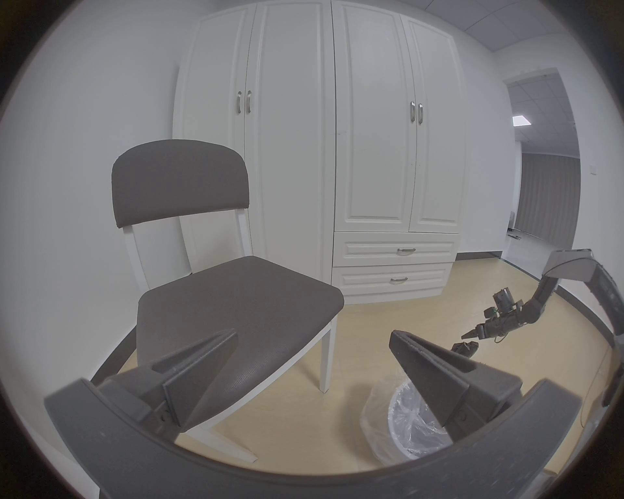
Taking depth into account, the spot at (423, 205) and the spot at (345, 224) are 0.43 metres apart.
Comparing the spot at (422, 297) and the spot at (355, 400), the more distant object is the spot at (422, 297).
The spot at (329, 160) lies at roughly 0.67 metres from the camera.
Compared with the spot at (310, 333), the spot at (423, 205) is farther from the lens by 0.50 metres.
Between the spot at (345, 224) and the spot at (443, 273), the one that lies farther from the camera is the spot at (443, 273).
